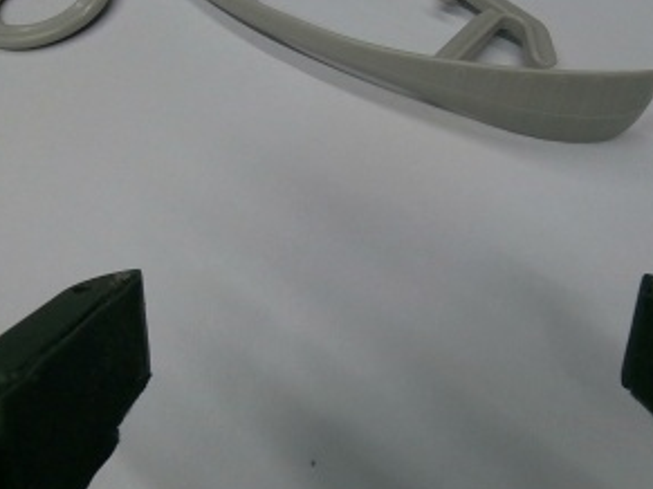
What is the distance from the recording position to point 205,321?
0.469 ft

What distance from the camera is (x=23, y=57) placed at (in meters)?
0.212

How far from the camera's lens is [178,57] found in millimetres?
205

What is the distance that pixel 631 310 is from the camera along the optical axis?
0.136m

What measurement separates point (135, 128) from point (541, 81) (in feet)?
0.474

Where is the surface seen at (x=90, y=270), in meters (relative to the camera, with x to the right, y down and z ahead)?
(-0.074, 0.008, 0.155)

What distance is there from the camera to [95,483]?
121 millimetres

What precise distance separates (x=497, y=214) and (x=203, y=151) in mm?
105

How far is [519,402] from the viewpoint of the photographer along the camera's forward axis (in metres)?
0.126

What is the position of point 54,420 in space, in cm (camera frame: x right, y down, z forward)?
(-3.5, 2.3, 6.2)

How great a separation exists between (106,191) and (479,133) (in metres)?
0.133

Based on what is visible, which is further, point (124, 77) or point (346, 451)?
point (124, 77)

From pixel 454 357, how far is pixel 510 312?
0.022m

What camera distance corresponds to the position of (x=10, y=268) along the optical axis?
6.19 inches

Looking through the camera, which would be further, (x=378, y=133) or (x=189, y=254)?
(x=378, y=133)

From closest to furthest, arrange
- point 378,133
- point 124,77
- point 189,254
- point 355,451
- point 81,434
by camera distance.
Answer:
point 81,434 → point 355,451 → point 189,254 → point 378,133 → point 124,77

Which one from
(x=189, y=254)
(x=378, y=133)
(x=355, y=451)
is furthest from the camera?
(x=378, y=133)

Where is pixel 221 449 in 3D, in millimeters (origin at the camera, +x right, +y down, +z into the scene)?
(-27, 52, 124)

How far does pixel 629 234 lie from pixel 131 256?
0.514 ft

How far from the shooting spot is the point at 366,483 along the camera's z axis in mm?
118

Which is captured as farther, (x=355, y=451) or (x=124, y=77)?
(x=124, y=77)

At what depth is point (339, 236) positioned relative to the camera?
155 millimetres

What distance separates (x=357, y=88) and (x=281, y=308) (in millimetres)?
95
